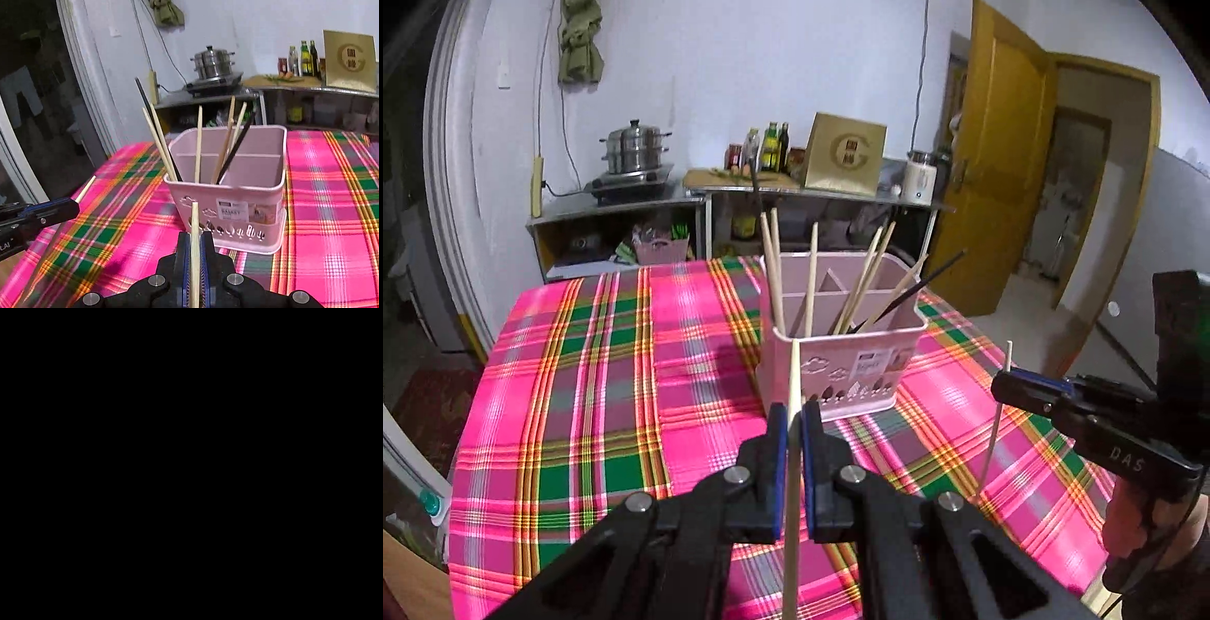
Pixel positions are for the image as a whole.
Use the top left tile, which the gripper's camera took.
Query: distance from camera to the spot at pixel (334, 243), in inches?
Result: 8.6 inches
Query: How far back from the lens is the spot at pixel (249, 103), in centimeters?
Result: 117.6 centimeters
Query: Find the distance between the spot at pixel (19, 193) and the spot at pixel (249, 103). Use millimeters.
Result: 1344 millimeters
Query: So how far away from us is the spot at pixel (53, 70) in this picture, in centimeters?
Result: 234.0 centimeters
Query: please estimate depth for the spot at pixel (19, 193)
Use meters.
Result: 0.793 meters
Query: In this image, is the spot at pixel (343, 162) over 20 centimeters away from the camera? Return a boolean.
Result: True
